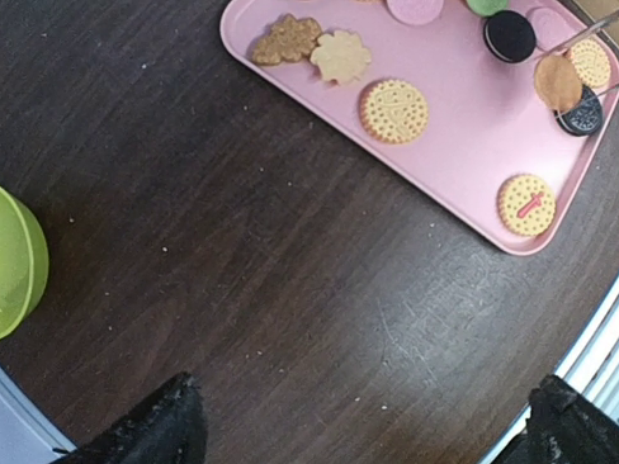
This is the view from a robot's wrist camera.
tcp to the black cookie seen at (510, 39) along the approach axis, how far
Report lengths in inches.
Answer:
11.2 inches forward.
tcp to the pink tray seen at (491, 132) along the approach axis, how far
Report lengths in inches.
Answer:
9.8 inches forward.
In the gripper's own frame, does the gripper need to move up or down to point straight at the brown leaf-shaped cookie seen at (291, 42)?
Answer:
You'd move up.
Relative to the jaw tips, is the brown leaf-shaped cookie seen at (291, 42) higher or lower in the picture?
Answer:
The brown leaf-shaped cookie seen at (291, 42) is higher in the picture.
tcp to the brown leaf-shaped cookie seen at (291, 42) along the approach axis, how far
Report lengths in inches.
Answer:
9.8 inches forward.
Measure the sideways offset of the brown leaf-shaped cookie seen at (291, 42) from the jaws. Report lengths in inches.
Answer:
Close to 2.2 inches left.
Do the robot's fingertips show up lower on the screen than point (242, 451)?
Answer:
No.
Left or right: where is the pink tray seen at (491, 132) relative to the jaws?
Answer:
The answer is right.
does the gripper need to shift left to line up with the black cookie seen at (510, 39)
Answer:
no
